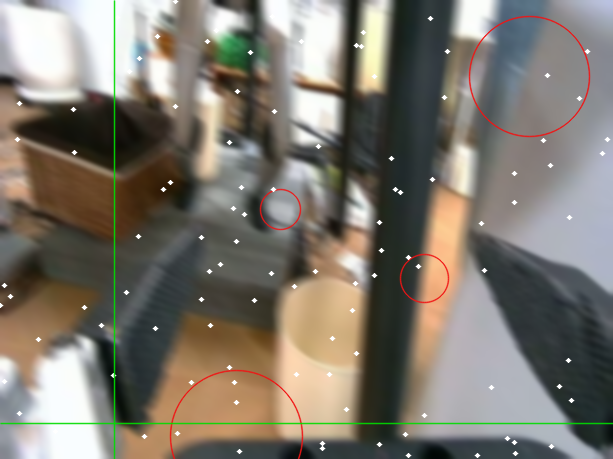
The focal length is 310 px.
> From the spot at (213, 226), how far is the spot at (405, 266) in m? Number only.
0.972
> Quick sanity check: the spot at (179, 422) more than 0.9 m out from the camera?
No
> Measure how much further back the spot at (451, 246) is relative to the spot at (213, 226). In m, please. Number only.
0.415
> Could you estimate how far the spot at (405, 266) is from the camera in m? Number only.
0.257
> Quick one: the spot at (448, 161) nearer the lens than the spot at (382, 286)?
No
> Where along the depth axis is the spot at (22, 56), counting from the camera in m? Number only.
2.103
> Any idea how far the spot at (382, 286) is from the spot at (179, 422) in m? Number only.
0.641
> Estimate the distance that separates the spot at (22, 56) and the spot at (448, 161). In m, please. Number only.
2.976
